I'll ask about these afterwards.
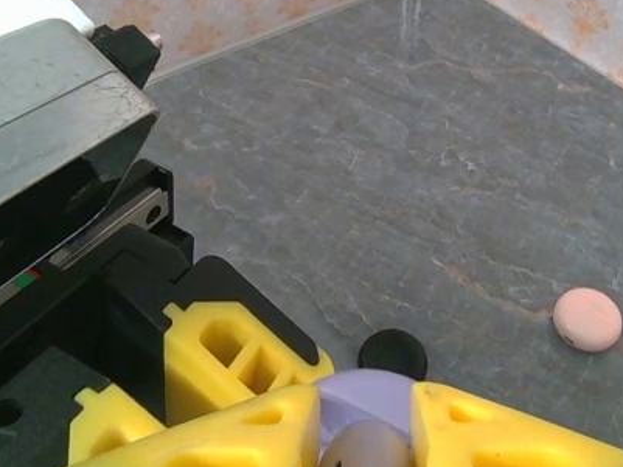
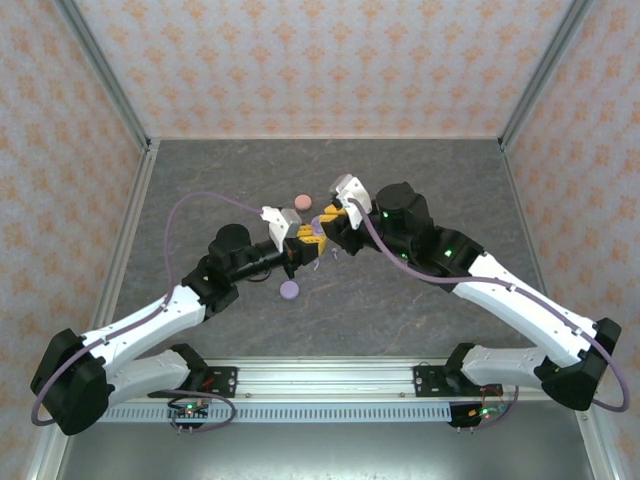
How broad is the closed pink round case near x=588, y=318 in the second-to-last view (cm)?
5.0
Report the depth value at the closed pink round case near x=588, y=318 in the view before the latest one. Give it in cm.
44.7
